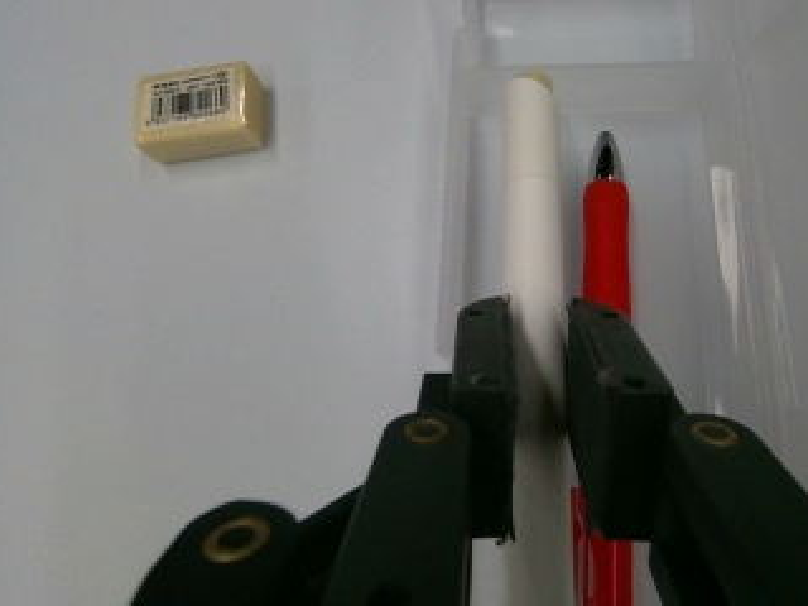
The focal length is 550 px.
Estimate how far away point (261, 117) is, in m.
0.162
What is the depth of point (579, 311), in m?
0.090
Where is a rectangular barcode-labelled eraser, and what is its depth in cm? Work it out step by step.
Location: (200, 107)
Edges: (135, 121), (262, 103)
Apparent size = sqrt((262 - 135)^2 + (121 - 103)^2) = 128 px
Actual size: about 3.5 cm
Depth = focal length * actual size / apparent size = 550 * 3.5 / 128 = 15.0 cm
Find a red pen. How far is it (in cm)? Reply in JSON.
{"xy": [602, 559], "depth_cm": 10.9}
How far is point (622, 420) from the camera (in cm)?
6.7
